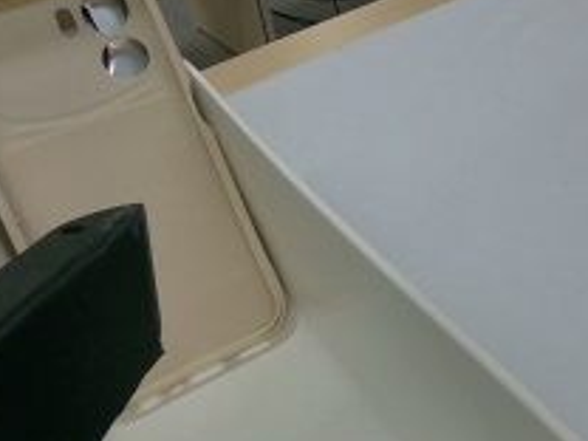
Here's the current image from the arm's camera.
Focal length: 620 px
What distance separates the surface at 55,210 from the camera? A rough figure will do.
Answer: 26 centimetres
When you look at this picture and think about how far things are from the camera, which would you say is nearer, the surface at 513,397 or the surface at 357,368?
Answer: the surface at 513,397
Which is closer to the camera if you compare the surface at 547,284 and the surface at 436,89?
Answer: the surface at 547,284
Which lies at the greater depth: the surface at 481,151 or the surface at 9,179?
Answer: the surface at 481,151
